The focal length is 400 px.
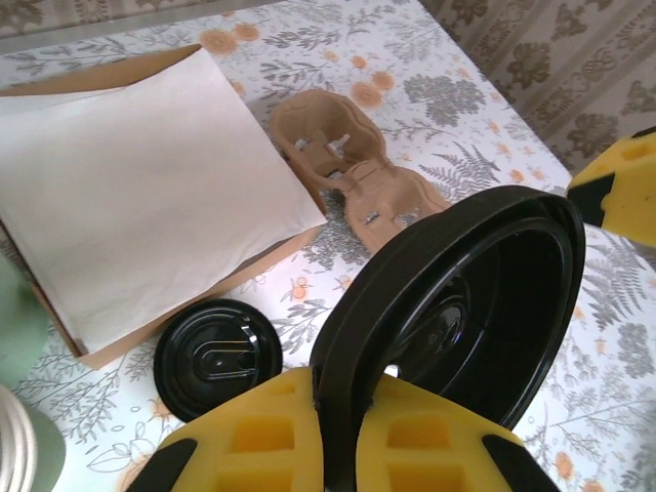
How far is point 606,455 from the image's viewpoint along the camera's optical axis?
391mm

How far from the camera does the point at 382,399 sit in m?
0.08

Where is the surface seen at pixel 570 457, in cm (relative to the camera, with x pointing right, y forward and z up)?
(22.9, 37.8, -20.2)

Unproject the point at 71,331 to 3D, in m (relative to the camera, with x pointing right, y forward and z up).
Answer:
(-0.164, 0.249, -0.054)

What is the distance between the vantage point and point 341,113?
1.369 ft

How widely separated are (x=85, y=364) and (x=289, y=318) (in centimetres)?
15.4

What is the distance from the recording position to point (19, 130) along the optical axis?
0.29 metres

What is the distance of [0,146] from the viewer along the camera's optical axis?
0.29 metres

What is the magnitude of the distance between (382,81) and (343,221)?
0.725 ft

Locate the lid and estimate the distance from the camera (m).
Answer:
[461, 297], 0.121 m

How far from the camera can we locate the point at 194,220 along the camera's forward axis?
309mm

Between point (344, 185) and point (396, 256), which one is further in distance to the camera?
point (344, 185)

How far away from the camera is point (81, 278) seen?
0.27m

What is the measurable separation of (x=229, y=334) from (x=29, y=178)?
7.26 inches

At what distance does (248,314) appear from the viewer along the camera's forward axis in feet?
0.98

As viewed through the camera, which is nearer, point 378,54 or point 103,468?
point 103,468

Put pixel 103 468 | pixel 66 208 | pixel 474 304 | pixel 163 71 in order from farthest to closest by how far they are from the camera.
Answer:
pixel 163 71 > pixel 66 208 > pixel 103 468 > pixel 474 304

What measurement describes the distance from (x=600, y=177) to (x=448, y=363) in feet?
0.31
